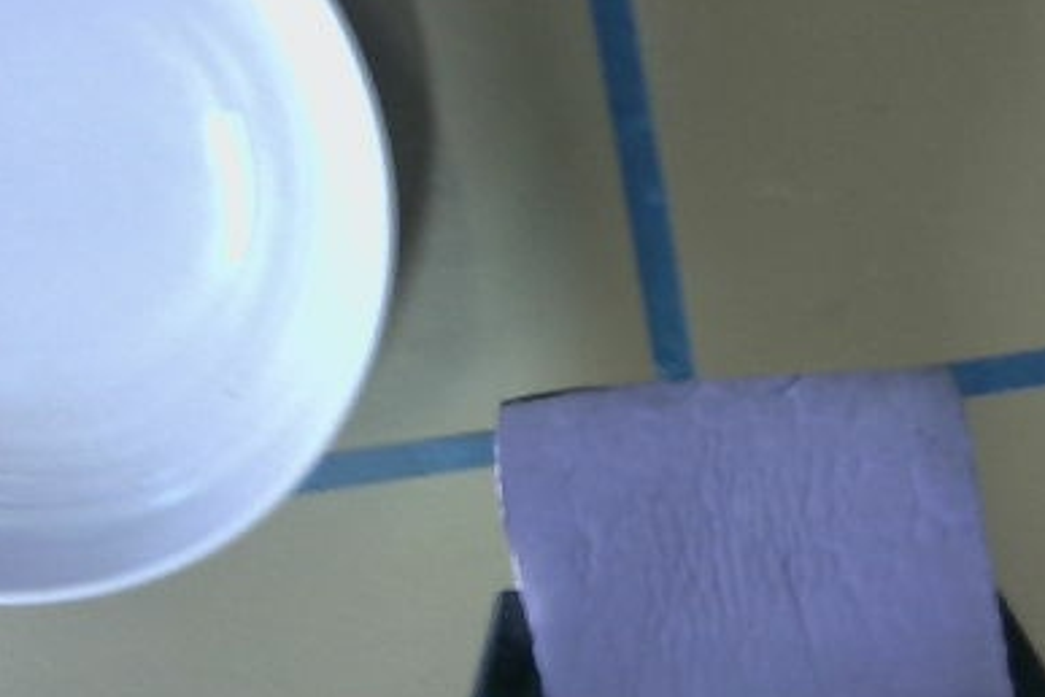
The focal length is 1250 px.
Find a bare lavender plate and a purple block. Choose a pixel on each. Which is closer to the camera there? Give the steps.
Bare lavender plate: at (17, 155), depth ≈ 29.3 cm
Purple block: at (752, 557), depth ≈ 13.5 cm
Depths: 13.5 < 29.3
Closer: purple block
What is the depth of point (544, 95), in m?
0.292
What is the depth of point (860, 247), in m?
0.303
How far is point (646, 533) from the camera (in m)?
0.137
